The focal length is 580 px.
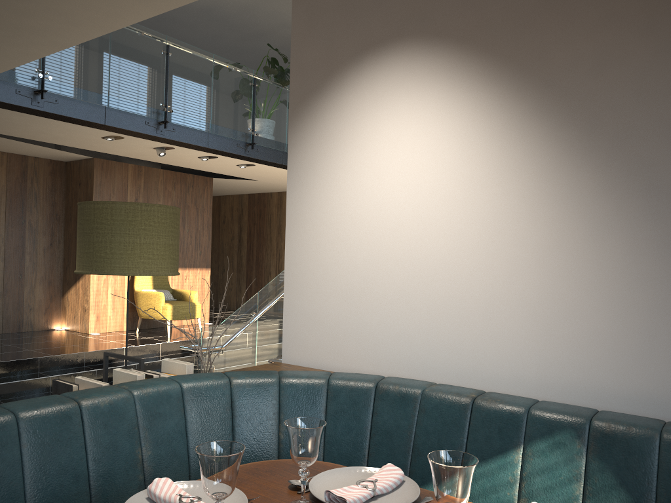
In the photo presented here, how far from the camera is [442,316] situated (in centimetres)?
206

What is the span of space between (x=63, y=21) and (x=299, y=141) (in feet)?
7.31

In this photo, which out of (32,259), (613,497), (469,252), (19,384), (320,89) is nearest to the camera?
(613,497)

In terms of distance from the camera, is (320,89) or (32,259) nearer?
(320,89)

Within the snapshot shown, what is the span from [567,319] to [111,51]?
6.23m

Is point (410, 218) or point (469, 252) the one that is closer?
point (469, 252)

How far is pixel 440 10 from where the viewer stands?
82.0 inches

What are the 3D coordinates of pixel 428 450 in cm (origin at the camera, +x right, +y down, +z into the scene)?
(29, 60, 182)

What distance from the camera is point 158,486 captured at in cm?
133

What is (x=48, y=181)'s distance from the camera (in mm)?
9119

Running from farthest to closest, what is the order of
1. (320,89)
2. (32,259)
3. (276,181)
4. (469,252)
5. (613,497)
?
(276,181) → (32,259) → (320,89) → (469,252) → (613,497)

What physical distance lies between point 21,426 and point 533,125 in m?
1.72

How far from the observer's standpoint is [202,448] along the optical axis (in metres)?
1.17

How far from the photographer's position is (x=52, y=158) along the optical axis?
909cm

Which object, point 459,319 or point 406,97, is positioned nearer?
point 459,319

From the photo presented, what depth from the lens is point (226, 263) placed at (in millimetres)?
13636

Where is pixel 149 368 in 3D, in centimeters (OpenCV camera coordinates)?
(-245, 144, 768)

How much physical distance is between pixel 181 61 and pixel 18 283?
431 cm

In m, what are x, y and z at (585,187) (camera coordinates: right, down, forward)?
(0.76, -0.22, 1.78)

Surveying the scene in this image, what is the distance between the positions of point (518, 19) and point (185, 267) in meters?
9.03

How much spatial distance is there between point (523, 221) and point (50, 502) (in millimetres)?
1586

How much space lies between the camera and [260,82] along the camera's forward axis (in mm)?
8405

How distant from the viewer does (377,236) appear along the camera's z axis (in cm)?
222
